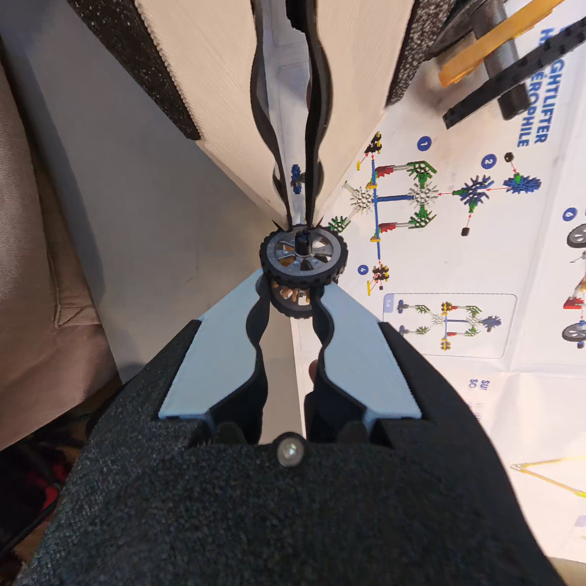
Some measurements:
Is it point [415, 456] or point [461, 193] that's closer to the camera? point [415, 456]
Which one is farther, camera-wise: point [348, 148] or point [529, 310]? point [529, 310]
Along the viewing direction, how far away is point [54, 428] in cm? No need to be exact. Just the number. 150
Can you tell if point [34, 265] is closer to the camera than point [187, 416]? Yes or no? No
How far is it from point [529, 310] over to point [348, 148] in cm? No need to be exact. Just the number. 15
